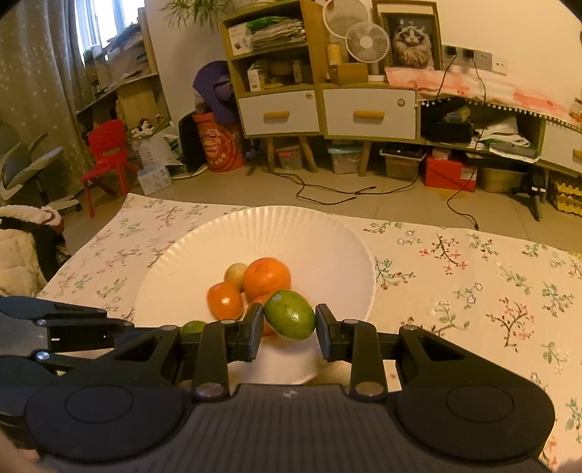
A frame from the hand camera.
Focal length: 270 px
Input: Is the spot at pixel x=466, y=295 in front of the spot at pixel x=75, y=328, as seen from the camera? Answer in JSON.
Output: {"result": false}
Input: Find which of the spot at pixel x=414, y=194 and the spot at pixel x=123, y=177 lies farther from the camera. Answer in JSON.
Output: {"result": "spot at pixel x=123, y=177"}
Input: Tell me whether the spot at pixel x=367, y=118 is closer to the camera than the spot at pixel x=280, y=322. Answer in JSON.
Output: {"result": false}
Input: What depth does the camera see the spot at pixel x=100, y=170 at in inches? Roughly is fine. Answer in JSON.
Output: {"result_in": 49}
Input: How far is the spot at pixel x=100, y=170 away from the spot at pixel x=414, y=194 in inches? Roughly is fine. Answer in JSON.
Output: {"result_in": 64}
